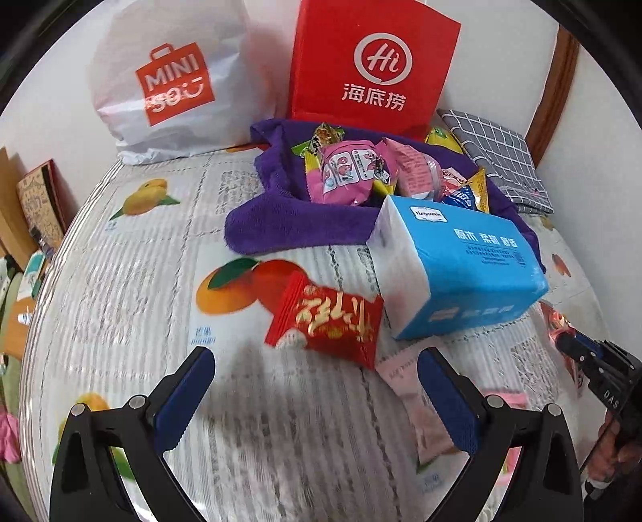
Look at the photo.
Measured in 3D, the distance from the point at [308, 292] to the purple towel at [280, 225] is 2.2 inches.
The camera is separated from the blue tissue pack at [461, 269] by 5.1 inches.
Looking through the camera, the red snack packet at [327, 321] is about 5.5 inches away.
The distance between the lens and the fruit-print cover at [141, 281] is 6.2 inches.
From where the picture was taken, the pale pink packet at [417, 405] is about 4.8 inches away.
The nearer to the camera, of the grey checked cloth at [497, 156] and the purple towel at [280, 225], is the purple towel.
